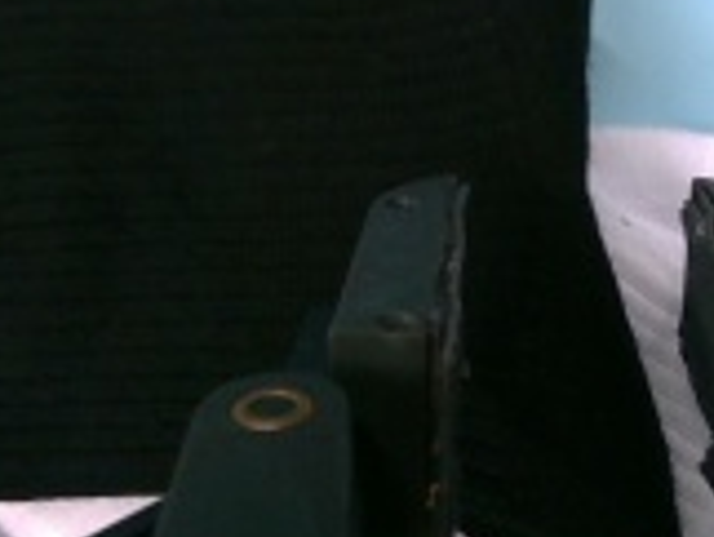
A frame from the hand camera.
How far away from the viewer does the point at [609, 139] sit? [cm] Maybe 13.7cm.
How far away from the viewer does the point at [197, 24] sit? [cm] Maybe 13.4cm.
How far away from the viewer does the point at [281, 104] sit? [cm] Maybe 12.3cm.
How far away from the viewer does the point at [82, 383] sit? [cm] Maybe 13.2cm.
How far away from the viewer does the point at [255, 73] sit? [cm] Maybe 12.8cm.
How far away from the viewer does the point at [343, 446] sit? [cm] Maybe 6.8cm.
